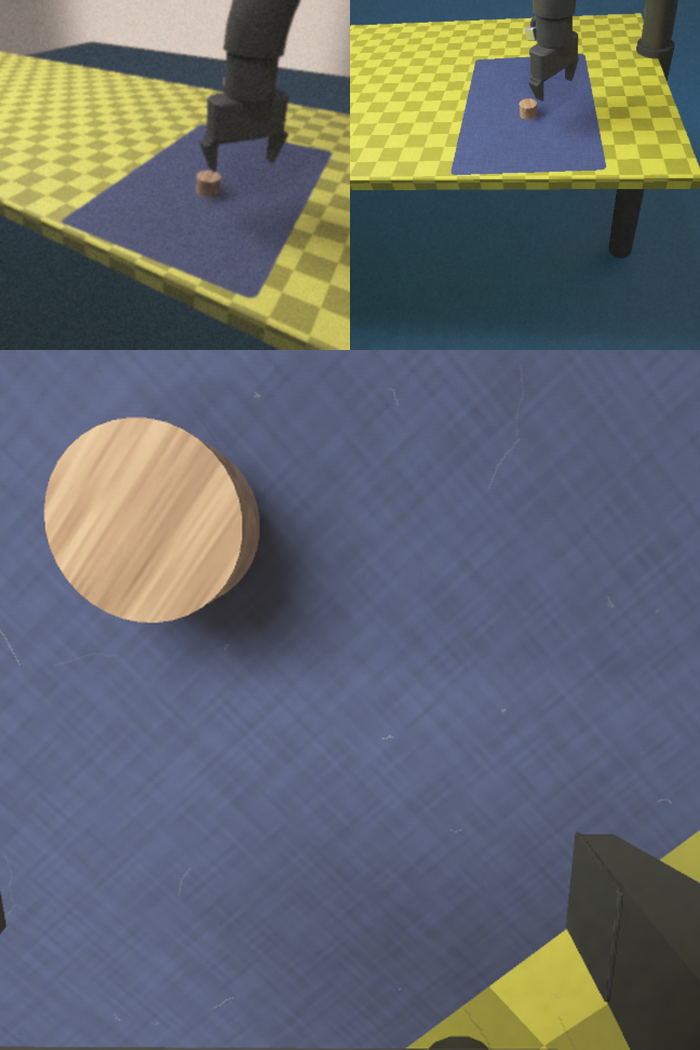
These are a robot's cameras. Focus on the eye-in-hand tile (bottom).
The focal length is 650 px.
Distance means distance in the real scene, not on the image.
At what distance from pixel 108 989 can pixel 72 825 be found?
0.049 m

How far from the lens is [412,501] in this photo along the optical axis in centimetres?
14.4

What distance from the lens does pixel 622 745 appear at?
0.159 metres

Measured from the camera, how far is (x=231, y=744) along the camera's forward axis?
15.7cm

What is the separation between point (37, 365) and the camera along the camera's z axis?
5.32 inches

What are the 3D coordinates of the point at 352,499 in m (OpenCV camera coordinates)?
(0.000, -0.044, 0.143)

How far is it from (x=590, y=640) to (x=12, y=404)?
13.7 centimetres

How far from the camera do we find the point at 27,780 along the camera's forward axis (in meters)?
0.159

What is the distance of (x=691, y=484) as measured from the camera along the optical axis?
144 millimetres

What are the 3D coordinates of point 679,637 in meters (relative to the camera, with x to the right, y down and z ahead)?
(0.076, -0.014, 0.153)

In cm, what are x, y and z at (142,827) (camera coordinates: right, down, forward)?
(-5.2, 3.2, 16.3)

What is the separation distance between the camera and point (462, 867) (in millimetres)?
167

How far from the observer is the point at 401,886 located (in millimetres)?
168

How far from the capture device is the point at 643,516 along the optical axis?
14.5cm
